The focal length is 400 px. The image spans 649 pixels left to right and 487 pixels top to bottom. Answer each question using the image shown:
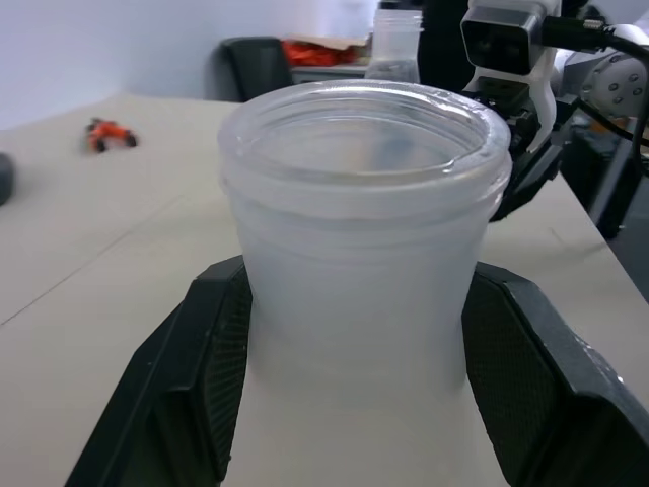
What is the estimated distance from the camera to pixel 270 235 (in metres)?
0.065

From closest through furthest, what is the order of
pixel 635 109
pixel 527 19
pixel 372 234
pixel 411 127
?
pixel 372 234 < pixel 411 127 < pixel 527 19 < pixel 635 109

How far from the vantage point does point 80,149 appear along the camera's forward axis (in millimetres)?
527

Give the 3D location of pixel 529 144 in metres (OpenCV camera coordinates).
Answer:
(0.127, -0.062, 0.245)

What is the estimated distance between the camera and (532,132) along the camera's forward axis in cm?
24.4

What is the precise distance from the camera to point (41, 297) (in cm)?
27.1

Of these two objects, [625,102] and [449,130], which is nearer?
[449,130]

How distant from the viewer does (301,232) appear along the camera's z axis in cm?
6.2

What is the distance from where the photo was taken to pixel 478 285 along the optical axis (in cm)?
7.7

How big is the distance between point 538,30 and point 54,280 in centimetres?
34.9

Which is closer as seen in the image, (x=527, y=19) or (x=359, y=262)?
(x=359, y=262)

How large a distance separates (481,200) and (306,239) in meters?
0.028

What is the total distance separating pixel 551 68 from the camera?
0.770 ft

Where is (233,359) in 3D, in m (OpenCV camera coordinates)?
(-0.016, 0.020, 0.070)

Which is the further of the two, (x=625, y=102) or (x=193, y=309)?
(x=625, y=102)

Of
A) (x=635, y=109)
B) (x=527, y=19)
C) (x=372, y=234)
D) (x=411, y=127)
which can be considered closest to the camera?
(x=372, y=234)

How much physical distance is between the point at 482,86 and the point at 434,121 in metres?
0.200

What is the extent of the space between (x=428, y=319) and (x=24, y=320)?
0.278 m

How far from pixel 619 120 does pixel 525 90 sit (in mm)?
128

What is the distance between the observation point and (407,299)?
0.229ft

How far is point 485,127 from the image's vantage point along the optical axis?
0.074 meters

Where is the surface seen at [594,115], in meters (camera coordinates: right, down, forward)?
(0.204, -0.098, 0.298)

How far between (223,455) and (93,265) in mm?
289
